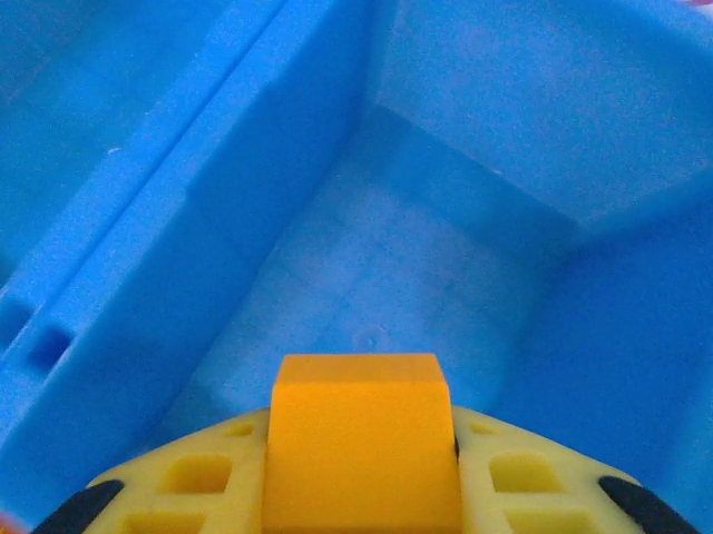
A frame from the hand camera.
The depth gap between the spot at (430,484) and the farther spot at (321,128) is 115 millimeters.
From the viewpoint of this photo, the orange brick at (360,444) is 73 millimeters away.
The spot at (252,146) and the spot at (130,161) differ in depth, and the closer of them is the spot at (130,161).
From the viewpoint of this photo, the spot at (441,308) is 216 millimeters away.
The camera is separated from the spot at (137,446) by 182 millimeters.
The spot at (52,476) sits 124 millimeters from the camera.
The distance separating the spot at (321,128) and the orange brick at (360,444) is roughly 135 millimeters.
